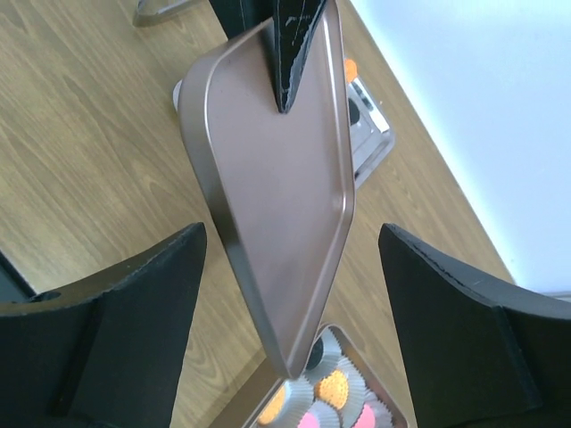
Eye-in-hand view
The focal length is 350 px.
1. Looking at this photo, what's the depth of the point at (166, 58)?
Approx. 478 mm.
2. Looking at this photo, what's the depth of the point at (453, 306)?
Approx. 84 mm.
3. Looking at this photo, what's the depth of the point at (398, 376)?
Approx. 522 mm.
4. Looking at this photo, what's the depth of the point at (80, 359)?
Approx. 62 mm.
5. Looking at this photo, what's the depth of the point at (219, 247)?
Approx. 422 mm.
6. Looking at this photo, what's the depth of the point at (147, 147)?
Approx. 415 mm.
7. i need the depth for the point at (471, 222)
Approx. 737 mm.
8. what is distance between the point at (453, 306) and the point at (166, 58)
Approx. 507 mm.
